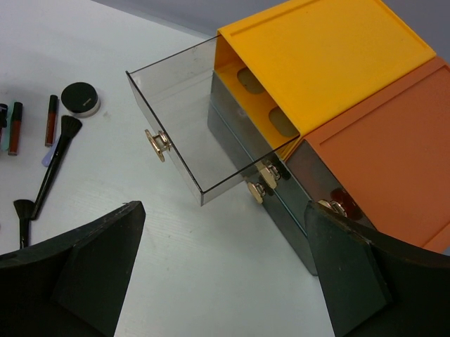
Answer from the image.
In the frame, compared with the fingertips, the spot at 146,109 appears higher.
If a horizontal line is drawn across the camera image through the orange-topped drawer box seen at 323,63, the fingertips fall below it.
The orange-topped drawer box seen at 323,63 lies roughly 25.4 cm from the fingertips.
